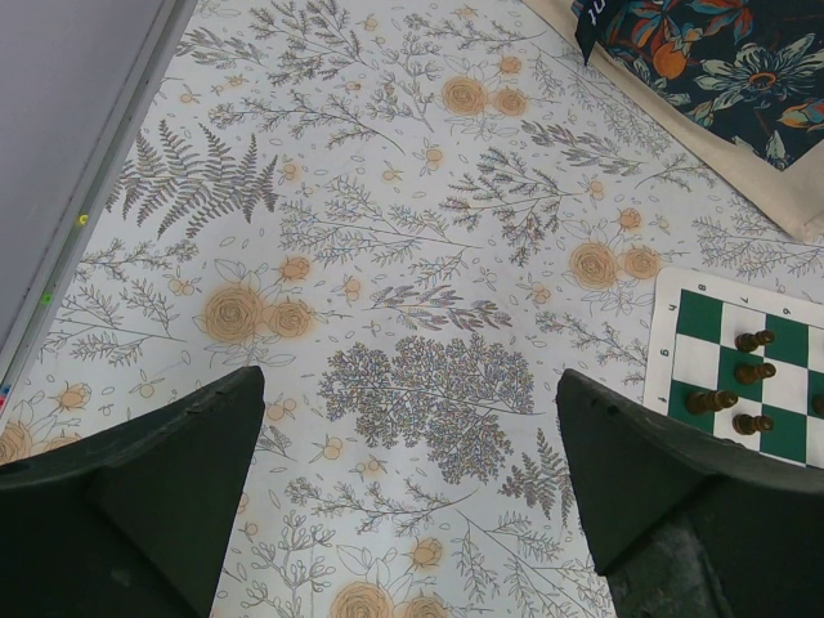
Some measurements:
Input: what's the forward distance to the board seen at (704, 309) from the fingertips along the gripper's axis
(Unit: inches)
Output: Still 7.1 in.
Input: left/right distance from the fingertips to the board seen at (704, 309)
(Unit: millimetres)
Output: Roughly 233 mm to the right for the board seen at (704, 309).
